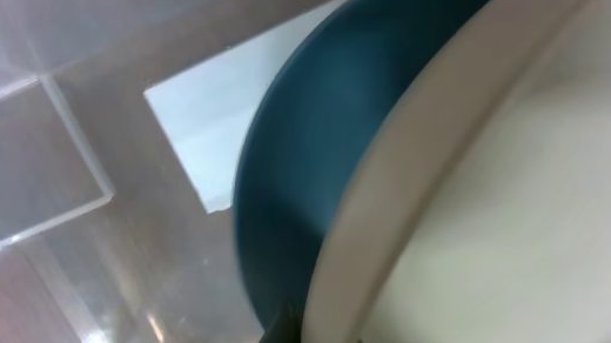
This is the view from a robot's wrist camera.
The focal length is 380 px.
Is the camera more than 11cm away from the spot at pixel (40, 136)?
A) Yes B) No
A) Yes
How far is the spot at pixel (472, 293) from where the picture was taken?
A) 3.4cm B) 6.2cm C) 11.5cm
C) 11.5cm
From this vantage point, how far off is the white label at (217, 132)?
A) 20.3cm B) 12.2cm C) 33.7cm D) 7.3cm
A) 20.3cm
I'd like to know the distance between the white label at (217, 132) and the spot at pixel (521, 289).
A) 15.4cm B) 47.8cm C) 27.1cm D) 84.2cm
A) 15.4cm
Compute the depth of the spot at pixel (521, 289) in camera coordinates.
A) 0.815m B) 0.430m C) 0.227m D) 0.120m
D) 0.120m
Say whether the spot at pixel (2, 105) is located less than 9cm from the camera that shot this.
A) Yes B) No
B) No
